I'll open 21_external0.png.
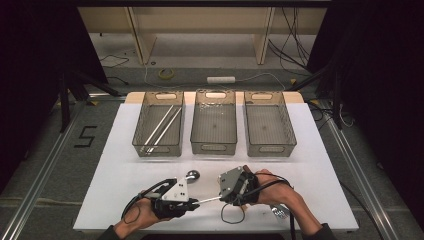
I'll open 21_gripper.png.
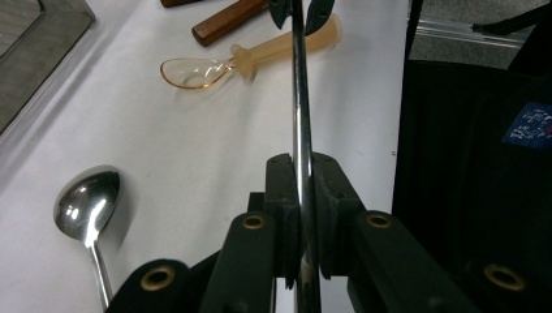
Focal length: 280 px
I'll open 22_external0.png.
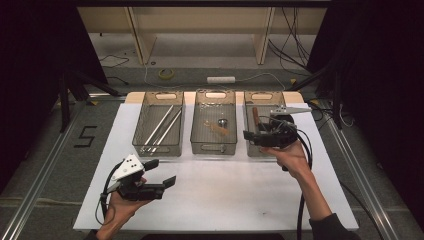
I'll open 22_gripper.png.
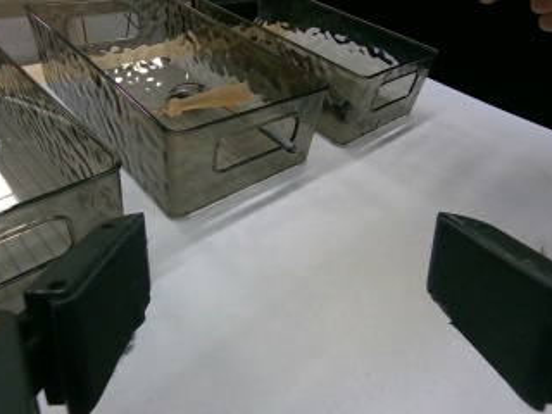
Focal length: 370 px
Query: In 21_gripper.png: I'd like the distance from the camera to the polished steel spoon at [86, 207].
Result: around 6.0 in
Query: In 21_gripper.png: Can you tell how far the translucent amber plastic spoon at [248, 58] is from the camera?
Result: around 7.7 in
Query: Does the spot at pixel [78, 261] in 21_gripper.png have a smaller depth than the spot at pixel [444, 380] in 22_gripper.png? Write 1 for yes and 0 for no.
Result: 1
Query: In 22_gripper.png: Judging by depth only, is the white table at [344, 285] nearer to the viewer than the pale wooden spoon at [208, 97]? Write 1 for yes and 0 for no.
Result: 1
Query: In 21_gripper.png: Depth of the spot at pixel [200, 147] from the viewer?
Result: around 7.0 in
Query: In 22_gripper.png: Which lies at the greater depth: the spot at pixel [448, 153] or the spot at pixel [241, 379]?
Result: the spot at pixel [448, 153]
